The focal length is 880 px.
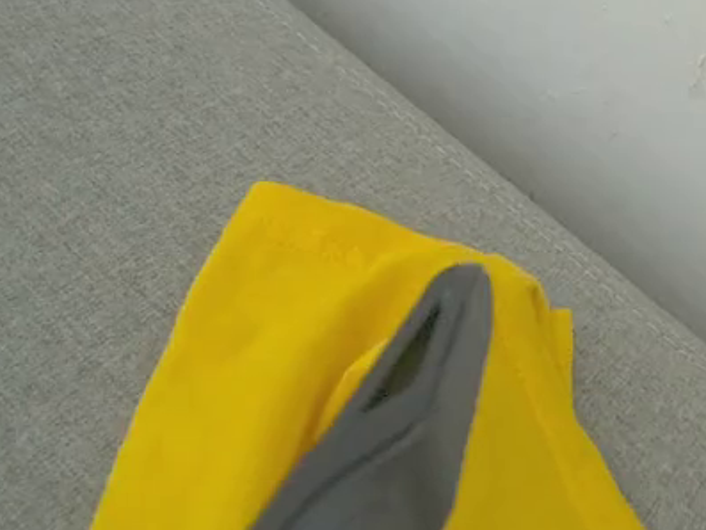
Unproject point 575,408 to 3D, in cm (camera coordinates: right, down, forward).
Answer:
(5.9, 4.0, 24.3)

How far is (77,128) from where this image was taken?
10.86 inches

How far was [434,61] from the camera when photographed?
41.5cm

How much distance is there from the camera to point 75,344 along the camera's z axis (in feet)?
0.785

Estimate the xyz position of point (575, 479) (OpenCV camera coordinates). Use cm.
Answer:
(5.5, 5.6, 22.9)

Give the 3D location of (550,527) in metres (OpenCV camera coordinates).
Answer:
(0.047, 0.065, 0.221)

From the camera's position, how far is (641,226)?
1.228 ft

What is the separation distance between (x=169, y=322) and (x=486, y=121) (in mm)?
215

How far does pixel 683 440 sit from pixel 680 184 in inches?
5.15

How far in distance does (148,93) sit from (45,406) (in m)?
0.099

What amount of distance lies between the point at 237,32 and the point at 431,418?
0.243 m

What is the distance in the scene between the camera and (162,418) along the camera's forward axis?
9.03 inches

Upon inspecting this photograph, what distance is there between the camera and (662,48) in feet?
0.966

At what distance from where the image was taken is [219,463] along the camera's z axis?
0.726 feet

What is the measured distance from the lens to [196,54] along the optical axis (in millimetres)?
299

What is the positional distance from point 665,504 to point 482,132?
23.6cm

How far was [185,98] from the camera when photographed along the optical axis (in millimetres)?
287

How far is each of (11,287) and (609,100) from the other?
20.8cm
